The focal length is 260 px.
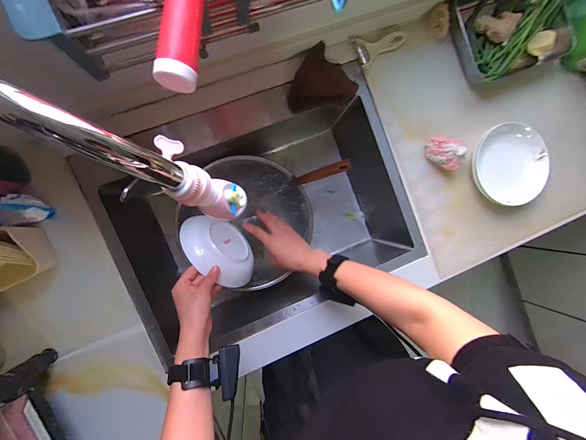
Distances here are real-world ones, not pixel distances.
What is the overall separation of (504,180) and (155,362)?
2.763ft

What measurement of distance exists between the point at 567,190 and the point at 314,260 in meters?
0.933

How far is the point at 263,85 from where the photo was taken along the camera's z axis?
534mm

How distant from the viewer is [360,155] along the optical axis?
2.209 ft

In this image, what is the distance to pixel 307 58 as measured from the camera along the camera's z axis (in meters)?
0.526

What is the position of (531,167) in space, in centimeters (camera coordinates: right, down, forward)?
(55.6, -12.3, 61.5)

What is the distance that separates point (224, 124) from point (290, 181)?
9.52 inches

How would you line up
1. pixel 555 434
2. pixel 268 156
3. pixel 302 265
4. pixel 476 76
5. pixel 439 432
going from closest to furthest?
pixel 555 434, pixel 439 432, pixel 302 265, pixel 476 76, pixel 268 156

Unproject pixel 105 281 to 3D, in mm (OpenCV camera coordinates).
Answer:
(-349, 115, 490)

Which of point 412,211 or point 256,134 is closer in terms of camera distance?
point 412,211

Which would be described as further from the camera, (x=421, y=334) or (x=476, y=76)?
(x=476, y=76)

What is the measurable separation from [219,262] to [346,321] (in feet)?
0.971

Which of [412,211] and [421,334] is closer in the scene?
[421,334]

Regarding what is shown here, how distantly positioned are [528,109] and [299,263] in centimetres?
85.8

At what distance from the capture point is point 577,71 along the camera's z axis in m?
0.614

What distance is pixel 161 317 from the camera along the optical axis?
525 millimetres

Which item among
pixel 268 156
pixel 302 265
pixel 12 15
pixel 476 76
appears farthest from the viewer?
pixel 268 156

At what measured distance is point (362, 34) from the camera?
55.2 centimetres

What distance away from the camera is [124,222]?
51.0 cm

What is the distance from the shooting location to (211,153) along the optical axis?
55.1 centimetres

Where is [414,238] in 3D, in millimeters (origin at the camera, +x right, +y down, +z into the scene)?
(277, 43, 600)

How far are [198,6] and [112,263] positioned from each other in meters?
0.455

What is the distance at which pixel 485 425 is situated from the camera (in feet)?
0.603
